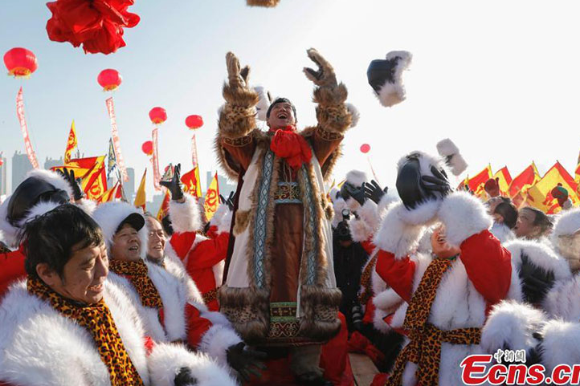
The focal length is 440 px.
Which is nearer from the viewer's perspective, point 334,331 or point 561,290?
point 561,290

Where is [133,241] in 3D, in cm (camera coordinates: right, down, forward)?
(-91, 28, 254)

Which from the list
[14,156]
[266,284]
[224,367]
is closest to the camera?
[224,367]

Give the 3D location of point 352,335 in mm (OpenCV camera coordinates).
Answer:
(691, 1588, 4869)

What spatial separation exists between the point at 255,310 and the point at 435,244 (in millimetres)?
1474

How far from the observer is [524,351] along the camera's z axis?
186cm

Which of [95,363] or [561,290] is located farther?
[561,290]

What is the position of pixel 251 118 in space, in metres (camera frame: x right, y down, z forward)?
(-0.31, -0.60, 3.49)

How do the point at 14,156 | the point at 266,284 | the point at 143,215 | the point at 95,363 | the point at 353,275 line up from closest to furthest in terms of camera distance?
the point at 95,363 → the point at 143,215 → the point at 266,284 → the point at 353,275 → the point at 14,156

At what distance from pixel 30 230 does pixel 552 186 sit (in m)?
10.9

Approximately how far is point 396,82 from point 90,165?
25.3 feet

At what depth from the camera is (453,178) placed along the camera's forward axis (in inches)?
102

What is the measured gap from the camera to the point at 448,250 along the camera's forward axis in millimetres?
2484

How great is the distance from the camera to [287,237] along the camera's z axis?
357cm

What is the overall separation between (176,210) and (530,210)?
332 centimetres

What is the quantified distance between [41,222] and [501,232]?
3.42 m

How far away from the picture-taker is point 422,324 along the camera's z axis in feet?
7.80

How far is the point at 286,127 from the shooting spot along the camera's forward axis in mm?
3847

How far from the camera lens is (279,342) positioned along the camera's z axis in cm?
340

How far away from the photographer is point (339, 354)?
386cm

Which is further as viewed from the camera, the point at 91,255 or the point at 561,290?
the point at 561,290

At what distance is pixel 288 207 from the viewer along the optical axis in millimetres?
3622

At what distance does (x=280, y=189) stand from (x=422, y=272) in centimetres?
142
